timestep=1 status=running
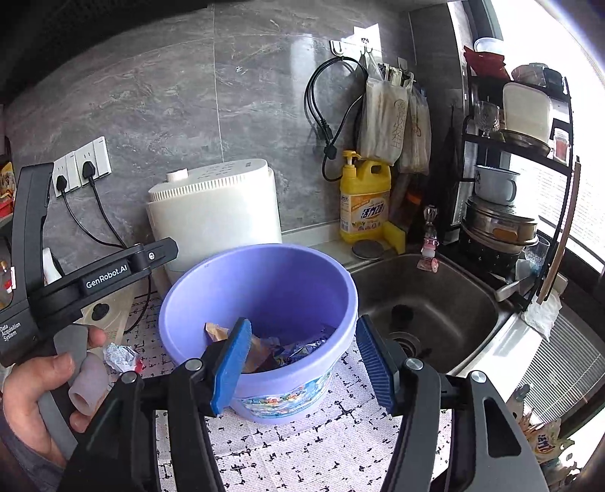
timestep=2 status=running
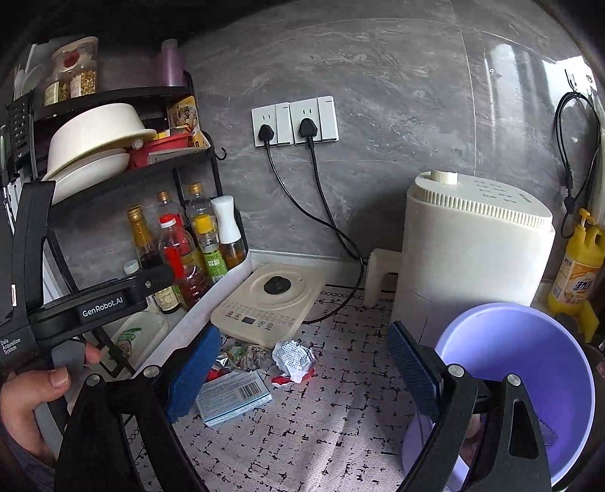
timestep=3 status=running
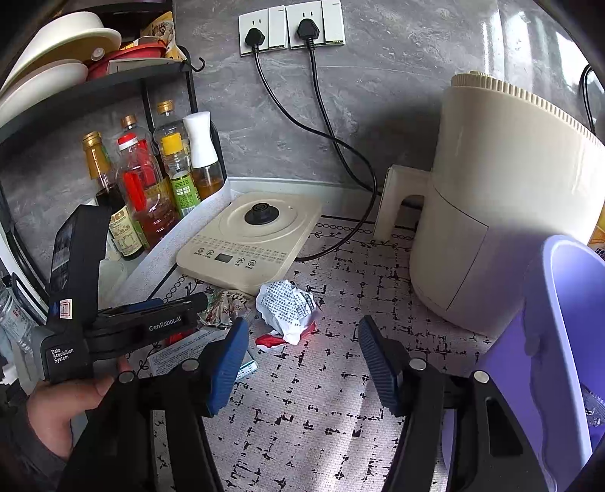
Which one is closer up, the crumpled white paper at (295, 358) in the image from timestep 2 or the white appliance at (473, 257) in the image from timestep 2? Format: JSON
{"answer": "white appliance"}
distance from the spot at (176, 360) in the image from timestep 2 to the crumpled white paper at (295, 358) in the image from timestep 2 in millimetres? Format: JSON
{"answer_mm": 234}
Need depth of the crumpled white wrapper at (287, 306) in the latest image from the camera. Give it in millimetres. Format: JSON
{"answer_mm": 204}
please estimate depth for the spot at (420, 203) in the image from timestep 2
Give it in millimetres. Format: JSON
{"answer_mm": 212}
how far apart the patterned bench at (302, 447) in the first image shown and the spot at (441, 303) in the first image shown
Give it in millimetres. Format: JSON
{"answer_mm": 504}
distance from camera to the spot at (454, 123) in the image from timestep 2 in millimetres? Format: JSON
{"answer_mm": 287}
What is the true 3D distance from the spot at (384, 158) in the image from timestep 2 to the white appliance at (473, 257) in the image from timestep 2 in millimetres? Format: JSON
{"answer_mm": 264}
